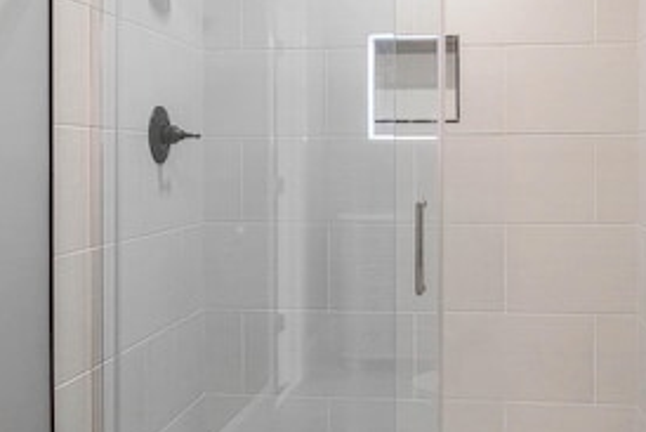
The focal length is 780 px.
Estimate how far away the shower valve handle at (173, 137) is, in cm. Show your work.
Endpoints: (155, 105), (198, 139)
Physical span ~ 14.8 cm
Apparent span = sqrt((198 - 155)**2 + (139 - 105)**2) = 55 px
Depth = focal length * physical span / apparent span = 780 * 14.8 / 55 = 209.9 cm
